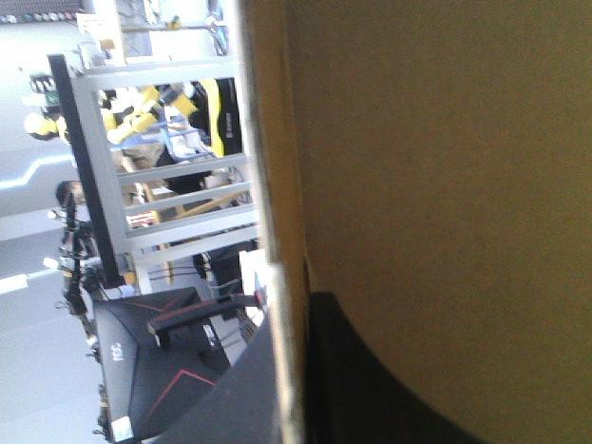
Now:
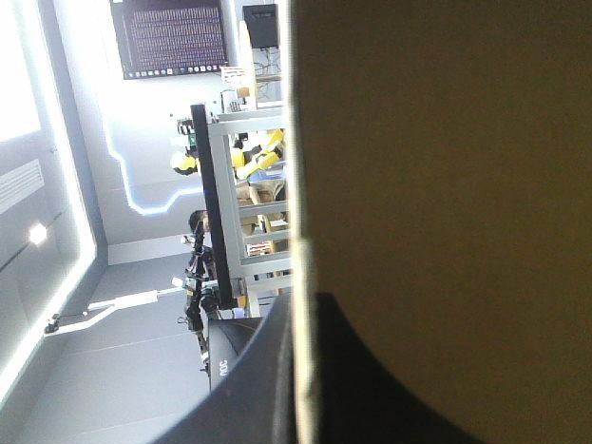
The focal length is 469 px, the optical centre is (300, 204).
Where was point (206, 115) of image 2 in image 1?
[67, 69]
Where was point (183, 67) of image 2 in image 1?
[29, 13]
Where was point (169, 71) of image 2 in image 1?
[12, 19]
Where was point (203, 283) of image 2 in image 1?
[82, 262]
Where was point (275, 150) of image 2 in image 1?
[151, 111]
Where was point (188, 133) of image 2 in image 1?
[45, 91]
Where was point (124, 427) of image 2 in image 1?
[3, 426]
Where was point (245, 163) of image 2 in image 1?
[117, 125]
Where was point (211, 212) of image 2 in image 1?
[85, 183]
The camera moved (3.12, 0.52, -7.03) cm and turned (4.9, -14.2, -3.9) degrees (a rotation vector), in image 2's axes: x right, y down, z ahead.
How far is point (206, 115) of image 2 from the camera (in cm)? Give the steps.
Same point in image 1: (67, 69)
Lens distortion: small
Without the rotation = (67, 69) rotated by (-4.9, 14.2, 3.9) degrees = (209, 111)
Disparity in y = 111 − 115 = -4 px, too small to triangulate
Depth by eye ≈ 169.3 cm
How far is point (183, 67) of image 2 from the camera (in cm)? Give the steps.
Same point in image 1: (29, 13)
Lens distortion: small
Without the rotation = (29, 13) rotated by (-4.9, 14.2, 3.9) degrees = (183, 62)
Disparity in y = 62 − 67 = -5 px, too small to triangulate
Depth by eye ≈ 451.9 cm
